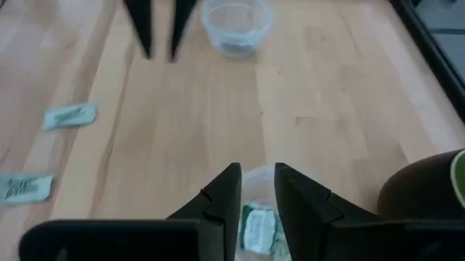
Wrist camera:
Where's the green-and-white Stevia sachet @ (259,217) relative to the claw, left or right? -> right
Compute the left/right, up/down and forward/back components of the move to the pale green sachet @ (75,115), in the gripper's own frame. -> 8.5 inches to the left, 1.2 inches down, 7.6 inches forward
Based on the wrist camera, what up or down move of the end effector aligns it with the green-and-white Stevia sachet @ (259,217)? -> 4.3 inches down
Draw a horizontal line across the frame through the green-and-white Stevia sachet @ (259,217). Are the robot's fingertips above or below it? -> above
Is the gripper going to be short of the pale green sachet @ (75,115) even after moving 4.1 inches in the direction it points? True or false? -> true
